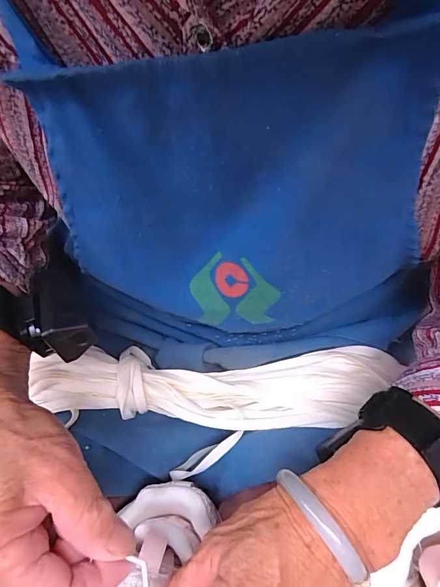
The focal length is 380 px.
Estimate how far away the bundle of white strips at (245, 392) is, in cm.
31.5
